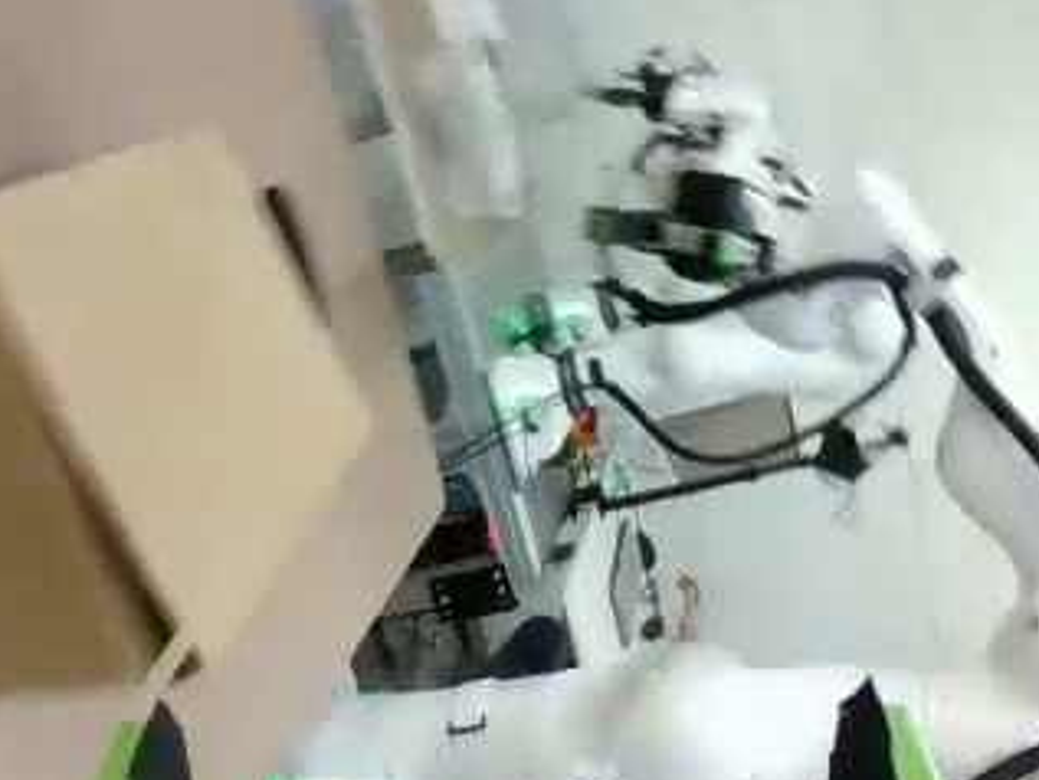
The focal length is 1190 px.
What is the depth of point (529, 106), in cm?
340.0
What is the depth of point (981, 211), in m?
3.222
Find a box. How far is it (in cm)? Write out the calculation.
Location: (96, 411)
Endpoints: (4, 187), (185, 638)
Size in pixels = √((185 − 4)² + (638 − 187)²) = 486 px
Real size ≈ 17.2 cm
Distance = focal length × real size ÷ size in pixels = 1190 × 17.2 ÷ 486 = 42.1 cm
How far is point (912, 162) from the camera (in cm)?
322.9
